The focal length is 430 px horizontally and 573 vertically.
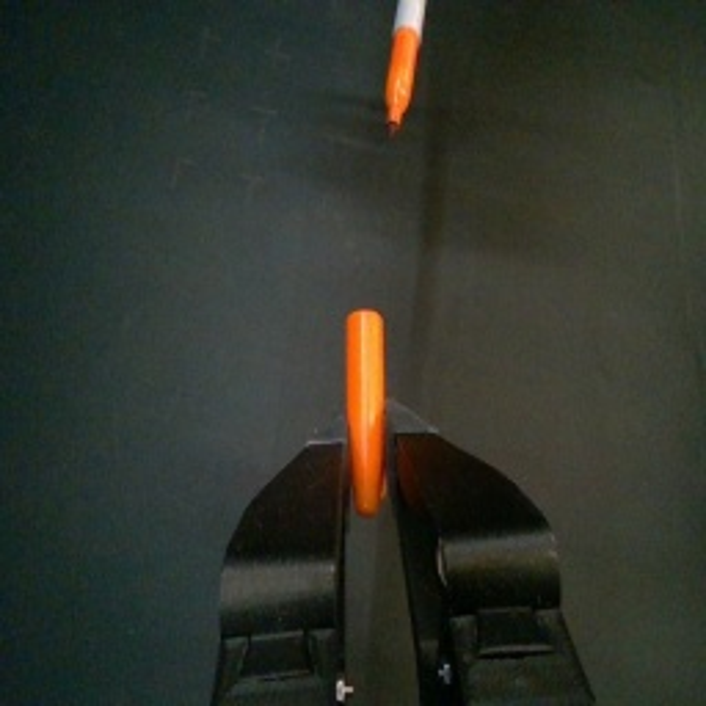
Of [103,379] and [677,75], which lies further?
[677,75]

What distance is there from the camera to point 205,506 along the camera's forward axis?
0.806 ft

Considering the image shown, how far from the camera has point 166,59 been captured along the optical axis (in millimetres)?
303

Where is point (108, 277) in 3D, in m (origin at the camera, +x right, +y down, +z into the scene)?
(-0.152, -0.038, 0.268)

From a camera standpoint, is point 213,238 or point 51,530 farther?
point 213,238

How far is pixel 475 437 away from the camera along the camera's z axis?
26.7 centimetres

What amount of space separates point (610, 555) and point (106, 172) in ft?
1.207

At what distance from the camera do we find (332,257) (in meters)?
0.283

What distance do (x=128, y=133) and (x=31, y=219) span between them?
73mm

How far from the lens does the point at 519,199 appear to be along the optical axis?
30.4 centimetres

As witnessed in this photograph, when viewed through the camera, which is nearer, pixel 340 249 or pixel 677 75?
pixel 340 249

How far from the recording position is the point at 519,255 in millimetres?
295

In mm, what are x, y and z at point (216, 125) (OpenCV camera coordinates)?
(-94, -120, 296)

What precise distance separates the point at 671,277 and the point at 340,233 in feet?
0.771

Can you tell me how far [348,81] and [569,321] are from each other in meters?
0.200

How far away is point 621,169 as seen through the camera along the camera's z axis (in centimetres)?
31.7

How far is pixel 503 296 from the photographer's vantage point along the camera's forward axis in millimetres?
288

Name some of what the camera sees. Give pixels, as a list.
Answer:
- cap (362, 415)
